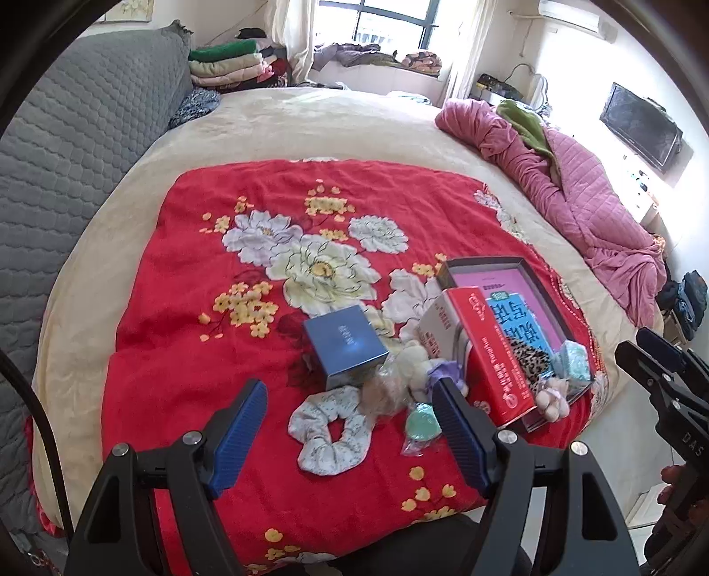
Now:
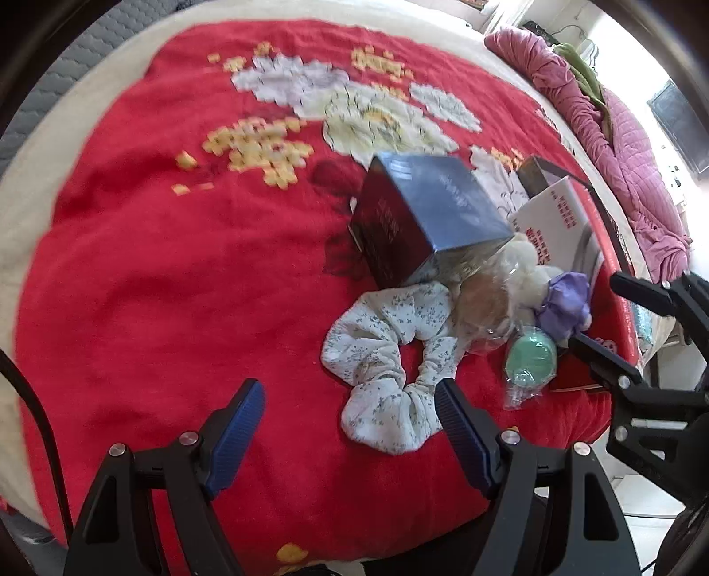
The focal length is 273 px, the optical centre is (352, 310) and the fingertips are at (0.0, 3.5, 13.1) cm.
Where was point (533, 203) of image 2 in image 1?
[426, 314]
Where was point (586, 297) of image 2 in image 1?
[458, 376]
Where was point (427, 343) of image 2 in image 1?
[346, 419]
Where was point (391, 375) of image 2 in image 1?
[320, 437]
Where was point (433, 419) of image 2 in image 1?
[347, 460]
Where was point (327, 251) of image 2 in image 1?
[289, 373]
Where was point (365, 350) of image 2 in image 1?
[307, 425]
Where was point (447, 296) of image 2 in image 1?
[357, 392]
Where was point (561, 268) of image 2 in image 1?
[444, 358]
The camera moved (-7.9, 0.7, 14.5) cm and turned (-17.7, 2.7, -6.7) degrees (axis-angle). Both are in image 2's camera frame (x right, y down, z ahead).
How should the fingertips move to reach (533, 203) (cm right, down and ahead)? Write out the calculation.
Same point in image 1: (426, 314)
Lens distortion: too large to triangulate
Depth by eye ≈ 19.6 cm
Right of the camera ≈ 16.7 cm
Down from the camera ≈ -9.8 cm
From the fingertips = (right, down, depth) − fingertips = (16.7, -9.8, 19.6) − (0.0, 3.5, 13.1) = (16.7, -13.3, 6.5) cm
Would closing now pinch that exact spot? no
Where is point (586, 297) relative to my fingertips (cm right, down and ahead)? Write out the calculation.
Same point in image 1: (458, 376)
Lens distortion: too large to triangulate
Depth by eye ≈ 15.2 cm
Right of the camera ≈ 18.0 cm
Down from the camera ≈ -1.0 cm
From the fingertips = (right, down, depth) − fingertips = (18.0, -1.0, 15.2) − (0.0, 3.5, 13.1) = (18.0, -4.5, 2.1) cm
Would closing now pinch that exact spot? no
